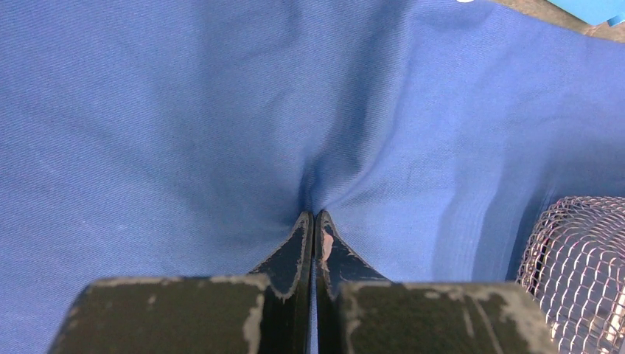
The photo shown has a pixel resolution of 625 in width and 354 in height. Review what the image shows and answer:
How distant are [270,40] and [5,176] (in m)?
0.10

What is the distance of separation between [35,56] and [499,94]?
0.20 m

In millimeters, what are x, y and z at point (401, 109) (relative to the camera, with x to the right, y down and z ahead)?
(38, -31, 144)

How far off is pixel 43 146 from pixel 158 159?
0.04 metres

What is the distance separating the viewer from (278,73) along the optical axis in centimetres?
12.8

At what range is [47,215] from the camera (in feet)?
0.38

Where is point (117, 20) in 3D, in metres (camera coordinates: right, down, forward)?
(-0.068, -0.054, 0.107)

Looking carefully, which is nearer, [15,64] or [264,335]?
[264,335]

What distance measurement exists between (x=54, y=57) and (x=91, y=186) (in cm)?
4.5

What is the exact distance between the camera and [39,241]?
0.12 meters

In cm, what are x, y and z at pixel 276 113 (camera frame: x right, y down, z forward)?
(-1.7, -2.7, 13.2)

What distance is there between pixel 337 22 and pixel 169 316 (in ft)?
0.41

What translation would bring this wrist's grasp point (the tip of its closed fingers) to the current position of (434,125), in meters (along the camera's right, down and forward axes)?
(0.059, -0.044, 0.005)

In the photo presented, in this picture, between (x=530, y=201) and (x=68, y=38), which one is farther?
(x=530, y=201)

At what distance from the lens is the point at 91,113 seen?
0.367 ft

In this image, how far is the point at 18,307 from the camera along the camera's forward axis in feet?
0.39

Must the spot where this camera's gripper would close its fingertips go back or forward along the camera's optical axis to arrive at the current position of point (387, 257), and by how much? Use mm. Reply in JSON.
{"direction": "forward", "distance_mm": 20}

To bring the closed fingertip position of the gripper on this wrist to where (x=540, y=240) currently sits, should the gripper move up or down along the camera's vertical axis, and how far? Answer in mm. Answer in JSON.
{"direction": "down", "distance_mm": 20}

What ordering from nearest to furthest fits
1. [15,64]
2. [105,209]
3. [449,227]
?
[15,64], [105,209], [449,227]

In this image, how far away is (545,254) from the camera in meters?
0.19

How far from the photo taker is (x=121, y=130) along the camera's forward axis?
0.380ft

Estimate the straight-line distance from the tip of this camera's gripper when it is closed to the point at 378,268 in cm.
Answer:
4.9

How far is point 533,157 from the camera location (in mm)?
182

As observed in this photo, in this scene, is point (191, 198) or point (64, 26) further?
point (191, 198)

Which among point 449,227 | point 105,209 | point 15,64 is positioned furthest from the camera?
point 449,227

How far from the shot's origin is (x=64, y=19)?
102 mm

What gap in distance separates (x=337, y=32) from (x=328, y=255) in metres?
0.09
